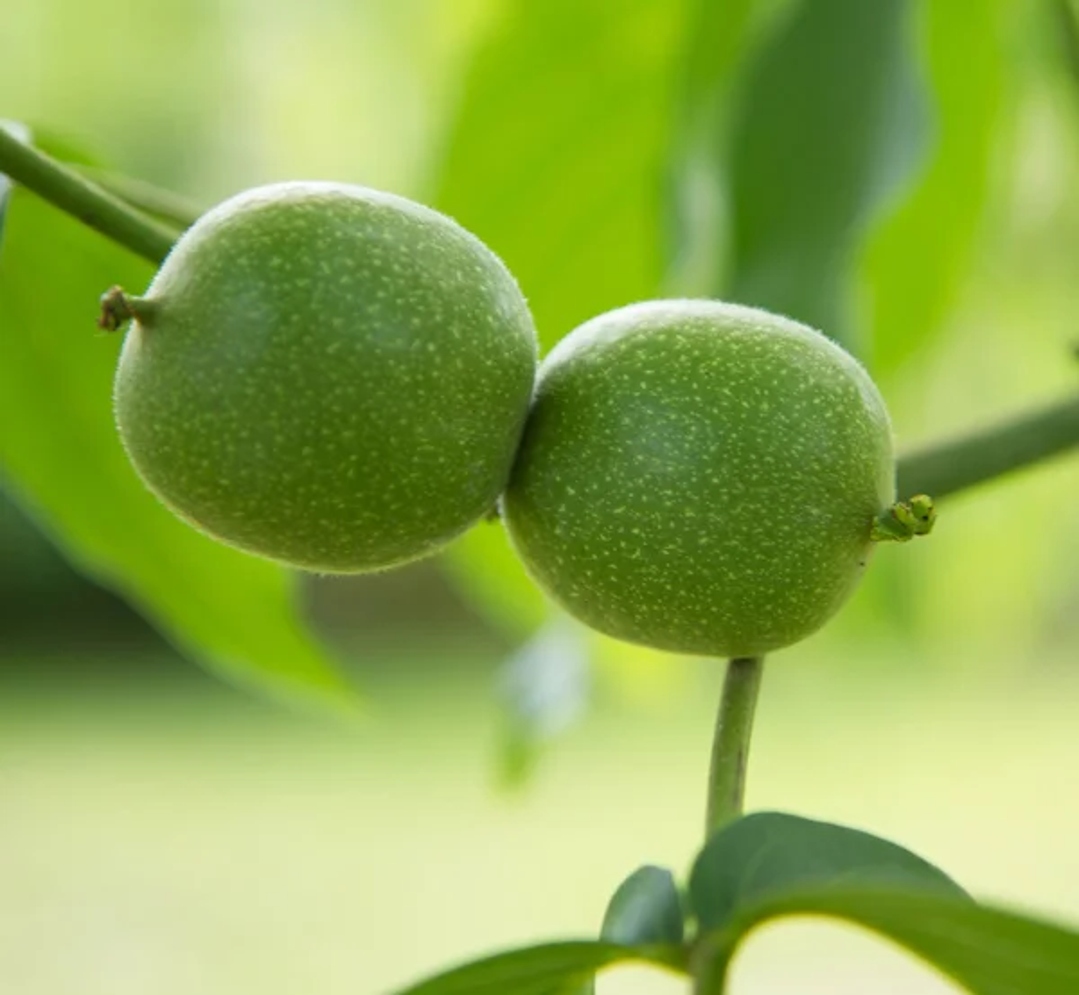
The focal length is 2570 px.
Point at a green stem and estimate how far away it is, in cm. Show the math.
Location: (732, 742)
Opposite edges: (711, 837), (747, 657)
Size in pixels = √((747 − 711)² + (837 − 657)²) = 184 px
Real size ≈ 1.8 cm
Depth = focal length × real size ÷ size in pixels = 2570 × 1.8 ÷ 184 = 25.1 cm
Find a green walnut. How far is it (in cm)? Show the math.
Location: (326, 378)
Opposite edges: (121, 364), (531, 389)
Size in pixels = √((531 − 121)² + (389 − 364)²) = 411 px
Real size ≈ 4.2 cm
Depth = focal length × real size ÷ size in pixels = 2570 × 4.2 ÷ 411 = 26.3 cm
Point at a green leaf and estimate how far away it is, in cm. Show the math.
Location: (797, 862)
Opposite edges: (693, 869), (955, 884)
Size in pixels = √((955 − 693)² + (884 − 869)²) = 262 px
Real size ≈ 2.3 cm
Depth = focal length × real size ÷ size in pixels = 2570 × 2.3 ÷ 262 = 22.6 cm
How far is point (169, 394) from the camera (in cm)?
25.9
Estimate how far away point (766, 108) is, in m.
0.35
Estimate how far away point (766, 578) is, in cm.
26.5
